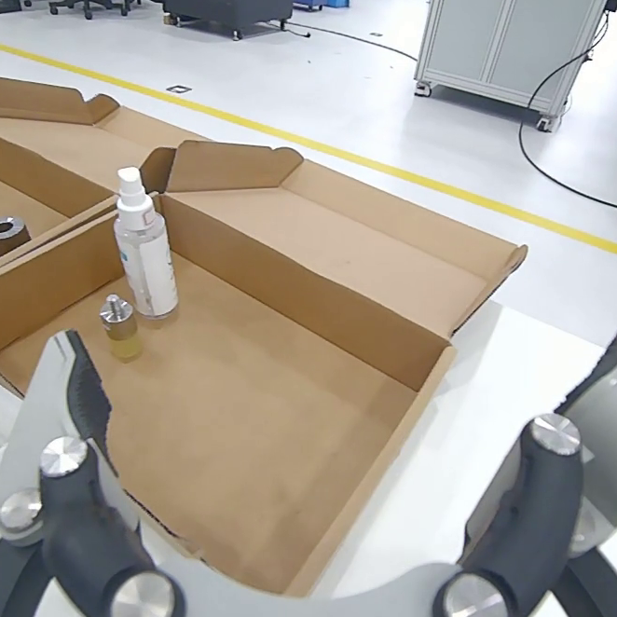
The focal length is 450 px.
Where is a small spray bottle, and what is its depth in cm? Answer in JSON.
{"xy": [140, 229], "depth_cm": 34.6}
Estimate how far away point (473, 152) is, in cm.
224.0
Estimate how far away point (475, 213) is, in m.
1.810
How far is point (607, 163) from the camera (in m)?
2.313
